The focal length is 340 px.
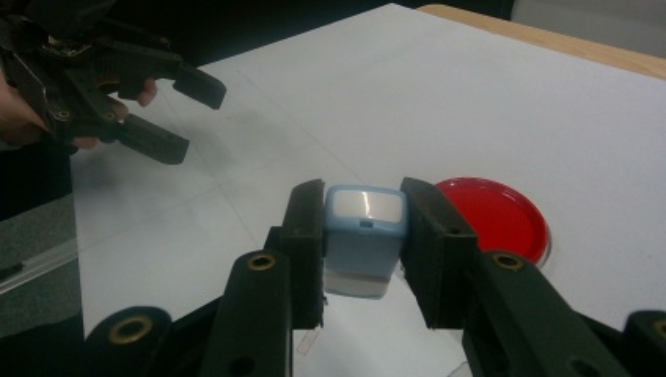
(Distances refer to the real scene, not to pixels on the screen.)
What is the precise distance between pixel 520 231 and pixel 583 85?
221mm

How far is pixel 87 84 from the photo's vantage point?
0.704ft

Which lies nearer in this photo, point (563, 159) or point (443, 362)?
point (443, 362)

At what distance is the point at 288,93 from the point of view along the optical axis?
0.375 metres

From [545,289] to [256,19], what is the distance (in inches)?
22.13

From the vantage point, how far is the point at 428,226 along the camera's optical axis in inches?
3.09

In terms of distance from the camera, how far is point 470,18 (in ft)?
1.730

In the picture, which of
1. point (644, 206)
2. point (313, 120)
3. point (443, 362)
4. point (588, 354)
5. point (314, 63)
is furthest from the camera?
point (314, 63)

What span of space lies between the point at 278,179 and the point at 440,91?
0.190m

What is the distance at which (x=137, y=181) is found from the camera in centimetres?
29.0

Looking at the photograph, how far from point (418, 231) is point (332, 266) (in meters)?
0.028

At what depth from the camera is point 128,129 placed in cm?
21.1

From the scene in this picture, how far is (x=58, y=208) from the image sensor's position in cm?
129.0

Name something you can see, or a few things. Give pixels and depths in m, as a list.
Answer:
- pale blue stamp-like block (365, 236): 0.088 m

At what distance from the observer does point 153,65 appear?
0.858 feet

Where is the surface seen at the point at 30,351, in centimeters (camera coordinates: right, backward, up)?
(-25.8, -29.1, -14.0)

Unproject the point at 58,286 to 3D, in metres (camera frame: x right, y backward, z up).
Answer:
(-0.842, -1.043, -0.304)

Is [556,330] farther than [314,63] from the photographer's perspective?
No
